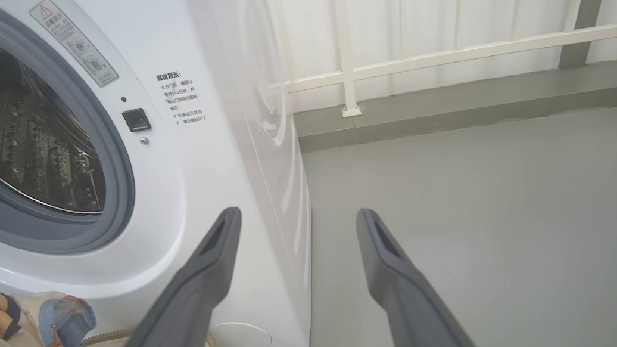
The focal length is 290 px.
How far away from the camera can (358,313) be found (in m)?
0.544

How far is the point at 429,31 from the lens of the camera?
3.560ft

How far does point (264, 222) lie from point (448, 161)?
2.502 ft

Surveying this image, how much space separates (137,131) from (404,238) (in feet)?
1.941

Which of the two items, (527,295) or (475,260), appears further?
(475,260)

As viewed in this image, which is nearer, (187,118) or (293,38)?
(187,118)

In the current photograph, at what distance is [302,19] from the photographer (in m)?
1.047

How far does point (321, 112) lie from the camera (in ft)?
4.072

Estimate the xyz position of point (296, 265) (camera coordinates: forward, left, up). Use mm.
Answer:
(458, 20, -145)

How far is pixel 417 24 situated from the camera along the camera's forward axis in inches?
42.14

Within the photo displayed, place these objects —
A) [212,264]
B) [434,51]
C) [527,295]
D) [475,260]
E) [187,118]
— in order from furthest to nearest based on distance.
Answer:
[434,51], [475,260], [527,295], [187,118], [212,264]

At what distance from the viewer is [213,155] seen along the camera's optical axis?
0.919ft

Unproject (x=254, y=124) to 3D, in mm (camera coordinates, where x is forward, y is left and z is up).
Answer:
(344, 64, 58)

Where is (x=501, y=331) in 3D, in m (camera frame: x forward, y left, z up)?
(0.474, -0.315, -0.258)

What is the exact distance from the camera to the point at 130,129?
285mm

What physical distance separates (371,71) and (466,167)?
0.487m

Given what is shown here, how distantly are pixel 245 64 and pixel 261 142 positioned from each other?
0.092 m

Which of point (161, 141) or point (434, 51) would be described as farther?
point (434, 51)

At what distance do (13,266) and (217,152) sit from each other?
41.7cm

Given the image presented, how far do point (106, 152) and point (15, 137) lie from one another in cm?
45.2

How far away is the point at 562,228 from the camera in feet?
2.060

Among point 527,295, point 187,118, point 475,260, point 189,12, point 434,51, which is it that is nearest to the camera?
point 189,12

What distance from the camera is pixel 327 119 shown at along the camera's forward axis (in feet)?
3.865
